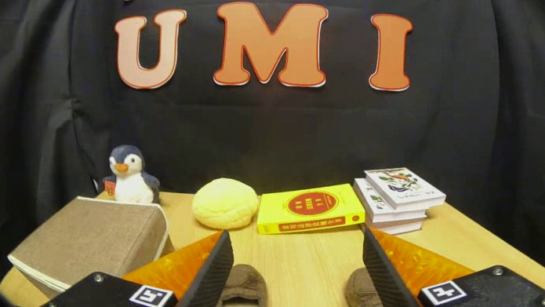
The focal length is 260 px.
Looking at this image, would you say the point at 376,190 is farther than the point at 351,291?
Yes

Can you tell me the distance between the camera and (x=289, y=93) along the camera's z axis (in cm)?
82.3

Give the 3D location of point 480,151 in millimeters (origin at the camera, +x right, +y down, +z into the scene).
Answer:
(893, 20, 854)

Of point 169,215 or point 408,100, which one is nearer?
point 169,215

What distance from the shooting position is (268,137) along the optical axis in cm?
86.8

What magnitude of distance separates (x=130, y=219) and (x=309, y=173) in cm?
64.0

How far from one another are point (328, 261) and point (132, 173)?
557 mm

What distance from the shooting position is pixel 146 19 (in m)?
0.761

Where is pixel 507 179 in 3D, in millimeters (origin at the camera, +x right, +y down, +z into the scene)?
(1015, 170, 773)

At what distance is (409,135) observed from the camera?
0.857 m

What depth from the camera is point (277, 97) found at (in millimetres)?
827

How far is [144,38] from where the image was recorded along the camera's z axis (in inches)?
30.75

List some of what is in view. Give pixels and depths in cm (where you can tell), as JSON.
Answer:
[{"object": "worktop", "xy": [298, 275], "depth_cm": 47.0}, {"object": "fabric box", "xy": [91, 241]}, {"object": "penguin toy", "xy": [130, 174], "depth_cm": 63.7}]

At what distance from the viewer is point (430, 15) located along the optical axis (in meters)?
0.717

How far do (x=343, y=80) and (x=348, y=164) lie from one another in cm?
33.9

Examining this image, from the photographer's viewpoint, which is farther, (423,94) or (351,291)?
(423,94)

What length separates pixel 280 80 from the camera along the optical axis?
2.641 ft

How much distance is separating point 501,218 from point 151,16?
70.02 inches
